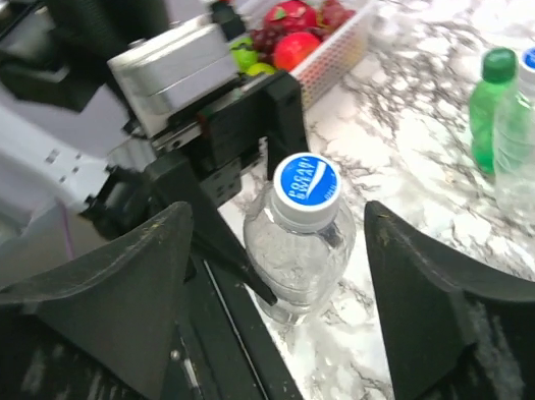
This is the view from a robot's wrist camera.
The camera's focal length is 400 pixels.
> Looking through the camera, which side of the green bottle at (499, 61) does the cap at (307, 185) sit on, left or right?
Left
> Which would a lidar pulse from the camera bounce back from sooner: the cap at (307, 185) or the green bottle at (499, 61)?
The cap
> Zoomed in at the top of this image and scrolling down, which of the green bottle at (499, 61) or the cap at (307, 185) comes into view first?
The green bottle
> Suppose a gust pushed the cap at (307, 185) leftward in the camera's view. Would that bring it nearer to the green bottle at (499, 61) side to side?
No
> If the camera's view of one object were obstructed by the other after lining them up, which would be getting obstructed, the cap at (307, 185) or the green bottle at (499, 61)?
The green bottle
